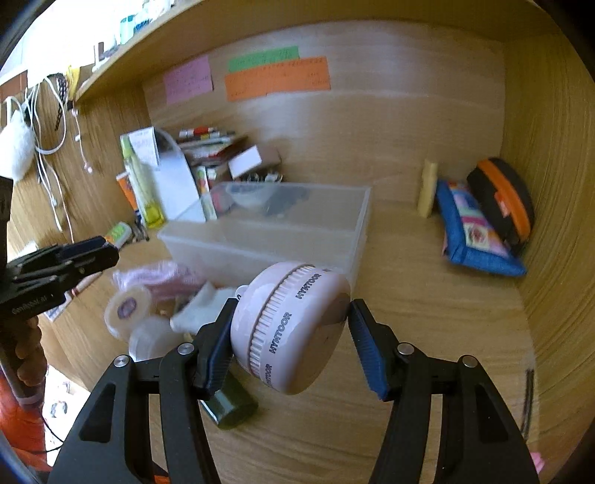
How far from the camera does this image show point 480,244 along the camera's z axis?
21.0 cm

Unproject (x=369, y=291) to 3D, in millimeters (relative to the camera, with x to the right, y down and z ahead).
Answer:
(90, 51, 258)

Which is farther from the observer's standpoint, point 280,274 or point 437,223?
point 437,223

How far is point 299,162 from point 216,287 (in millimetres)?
281

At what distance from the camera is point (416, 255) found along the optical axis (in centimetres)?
29.0

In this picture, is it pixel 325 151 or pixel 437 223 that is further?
pixel 325 151

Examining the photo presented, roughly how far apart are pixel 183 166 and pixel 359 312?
1.287 ft

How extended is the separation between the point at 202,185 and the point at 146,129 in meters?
0.15

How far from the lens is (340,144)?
37.8 cm

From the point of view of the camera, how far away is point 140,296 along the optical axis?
0.20 meters

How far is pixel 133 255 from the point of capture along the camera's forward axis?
37.9cm

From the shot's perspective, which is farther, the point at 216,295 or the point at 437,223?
the point at 437,223

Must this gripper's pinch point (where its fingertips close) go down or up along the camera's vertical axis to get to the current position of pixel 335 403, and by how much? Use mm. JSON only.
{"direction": "down", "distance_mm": 98}

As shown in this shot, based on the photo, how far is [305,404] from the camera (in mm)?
167

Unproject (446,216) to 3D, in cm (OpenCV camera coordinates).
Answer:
(21.4, -4.4, 27.0)

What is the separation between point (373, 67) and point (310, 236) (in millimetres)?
303

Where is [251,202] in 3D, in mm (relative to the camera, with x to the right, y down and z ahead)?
(-71, -77, 384)

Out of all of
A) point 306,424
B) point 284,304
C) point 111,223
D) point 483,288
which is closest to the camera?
point 284,304

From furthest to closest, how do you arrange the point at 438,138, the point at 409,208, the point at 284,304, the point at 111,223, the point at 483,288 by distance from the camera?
the point at 111,223, the point at 409,208, the point at 438,138, the point at 483,288, the point at 284,304

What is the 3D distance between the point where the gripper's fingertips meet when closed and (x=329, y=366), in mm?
104

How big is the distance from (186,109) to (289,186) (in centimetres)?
34.1

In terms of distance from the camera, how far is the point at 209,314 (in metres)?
0.17

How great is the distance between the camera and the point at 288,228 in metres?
0.38

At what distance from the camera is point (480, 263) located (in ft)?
0.67

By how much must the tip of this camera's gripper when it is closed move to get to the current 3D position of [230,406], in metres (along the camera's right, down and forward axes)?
(-0.049, 0.083, 0.009)

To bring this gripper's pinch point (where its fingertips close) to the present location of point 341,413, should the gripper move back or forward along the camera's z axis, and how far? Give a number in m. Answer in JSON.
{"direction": "forward", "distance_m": 0.026}

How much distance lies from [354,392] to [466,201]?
28.9 centimetres
